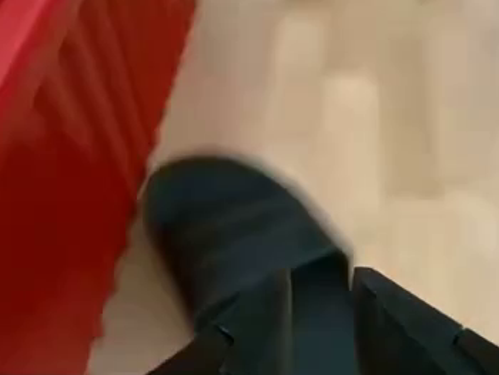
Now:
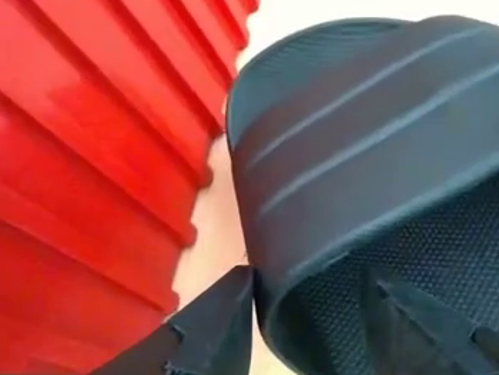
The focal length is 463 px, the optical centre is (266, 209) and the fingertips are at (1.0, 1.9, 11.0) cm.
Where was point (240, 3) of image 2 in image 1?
[153, 111]
